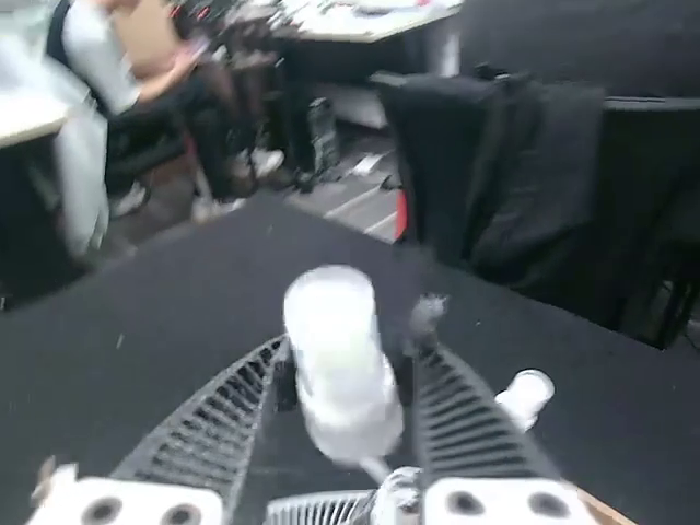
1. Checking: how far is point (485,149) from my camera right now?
61 cm
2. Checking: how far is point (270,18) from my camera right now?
220 cm
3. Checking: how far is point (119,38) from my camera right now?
197 cm
